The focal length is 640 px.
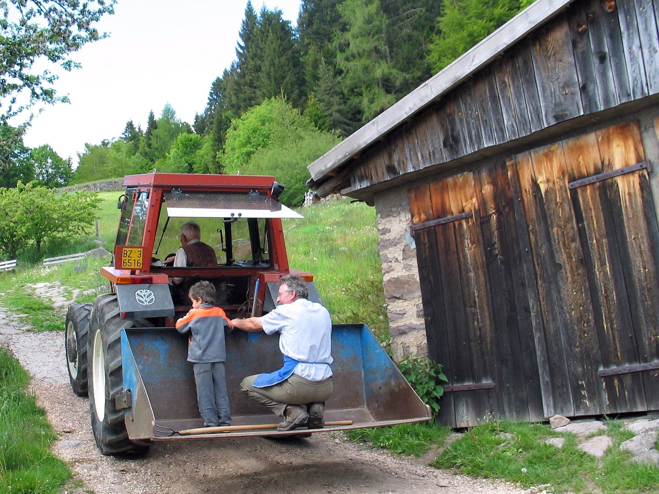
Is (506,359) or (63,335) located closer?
(506,359)

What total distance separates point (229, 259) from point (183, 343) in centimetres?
156

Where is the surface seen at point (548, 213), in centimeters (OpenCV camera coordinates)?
(193, -29, 565)

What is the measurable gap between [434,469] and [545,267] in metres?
1.99

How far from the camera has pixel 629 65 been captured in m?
4.90

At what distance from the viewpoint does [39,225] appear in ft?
91.0

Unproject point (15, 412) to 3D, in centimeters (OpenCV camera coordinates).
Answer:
(-285, 150, 582)

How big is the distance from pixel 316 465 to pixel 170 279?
2085mm

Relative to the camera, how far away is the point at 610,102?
4.99 meters

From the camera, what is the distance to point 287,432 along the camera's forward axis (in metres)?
4.39

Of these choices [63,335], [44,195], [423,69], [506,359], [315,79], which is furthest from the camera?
[315,79]

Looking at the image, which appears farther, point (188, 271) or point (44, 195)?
point (44, 195)

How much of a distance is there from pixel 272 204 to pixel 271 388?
6.18ft

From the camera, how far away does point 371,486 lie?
4.84 metres

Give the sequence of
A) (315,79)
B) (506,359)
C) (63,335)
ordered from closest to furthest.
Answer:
(506,359) → (63,335) → (315,79)

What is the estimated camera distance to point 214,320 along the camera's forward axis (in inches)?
186

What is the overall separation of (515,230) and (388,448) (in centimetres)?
236

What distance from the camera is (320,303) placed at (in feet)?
17.2

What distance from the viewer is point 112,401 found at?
4.83 m

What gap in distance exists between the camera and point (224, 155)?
5838 centimetres

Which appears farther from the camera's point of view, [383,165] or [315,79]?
[315,79]

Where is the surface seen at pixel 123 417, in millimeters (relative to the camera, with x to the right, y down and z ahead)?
(-1559, 1291, 4859)

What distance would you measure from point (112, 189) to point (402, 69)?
124 feet
